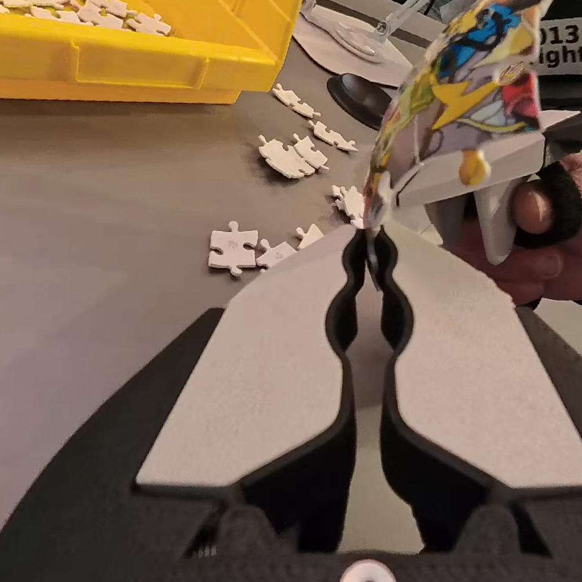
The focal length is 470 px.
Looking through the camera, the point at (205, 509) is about 7 cm away.
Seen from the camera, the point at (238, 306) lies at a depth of 10 cm.
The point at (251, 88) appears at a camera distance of 34 cm.
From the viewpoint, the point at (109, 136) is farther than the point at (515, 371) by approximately 21 cm.
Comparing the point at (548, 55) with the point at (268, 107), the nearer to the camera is the point at (548, 55).
